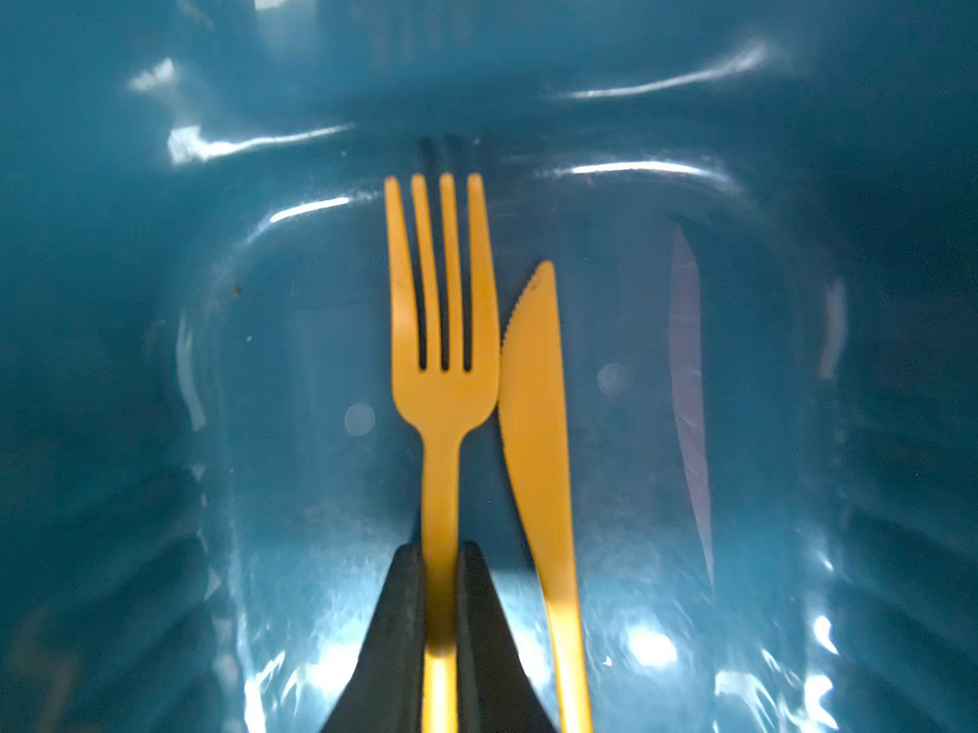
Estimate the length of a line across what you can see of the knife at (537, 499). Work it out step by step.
True span ≈ 1.2 cm
Edge pixels: (516, 501), (570, 496)
Span in pixels = √((570 − 516)² + (501 − 496)²) = 54 px
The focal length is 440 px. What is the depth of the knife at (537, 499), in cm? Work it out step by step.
Depth = focal length × true span / span in pixels = 440 × 1.2 / 54 = 9.8 cm
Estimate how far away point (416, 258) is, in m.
0.092
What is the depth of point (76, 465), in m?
0.077
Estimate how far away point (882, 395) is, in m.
0.079
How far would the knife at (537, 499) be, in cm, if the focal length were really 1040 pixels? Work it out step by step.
Depth = focal length × true span / span in pixels = 1040 × 1.2 / 54 = 23.1 cm
